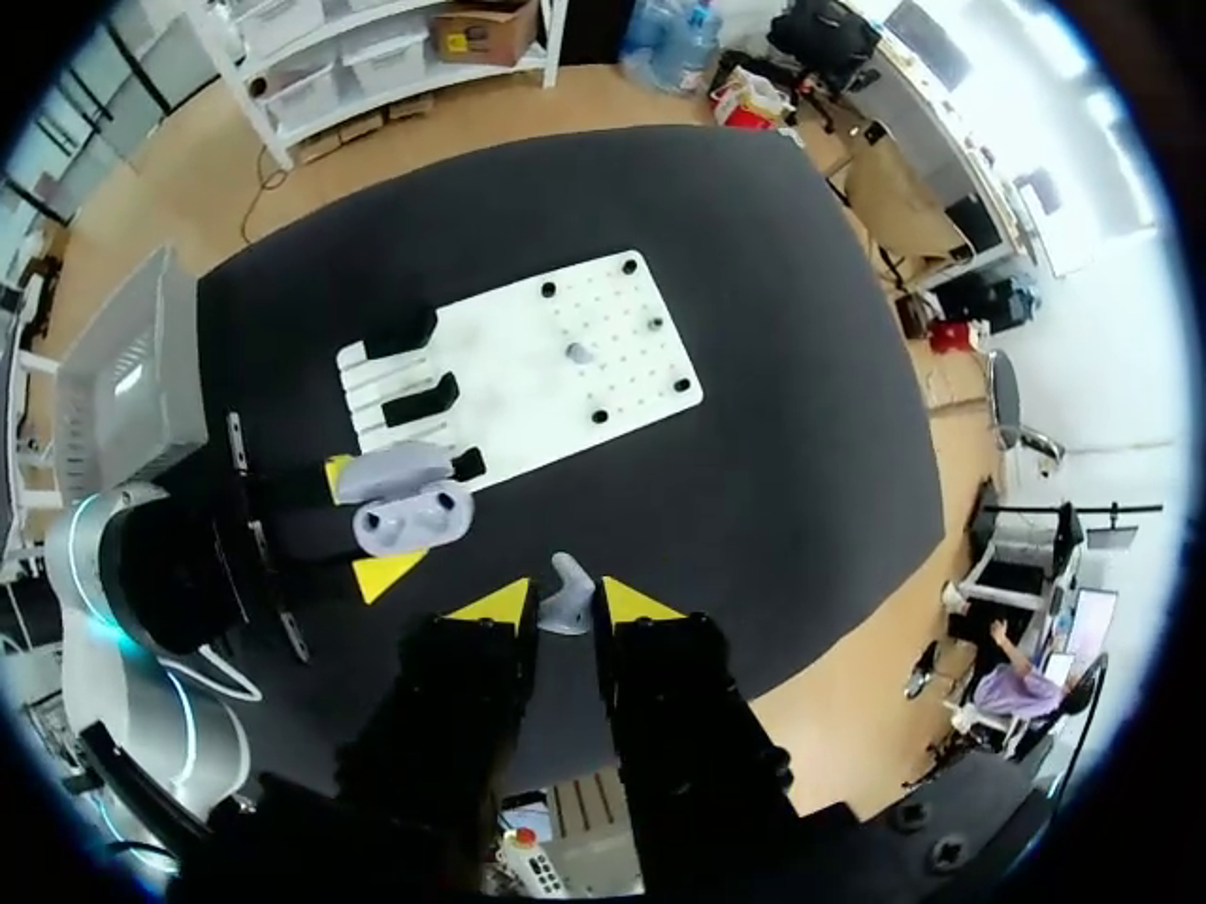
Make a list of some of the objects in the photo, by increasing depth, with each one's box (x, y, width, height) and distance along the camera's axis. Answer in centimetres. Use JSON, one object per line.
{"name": "white perforated board", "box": [337, 250, 366, 242], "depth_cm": 33.4}
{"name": "brown cardboard box", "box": [294, 130, 47, 34], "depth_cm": 99.6}

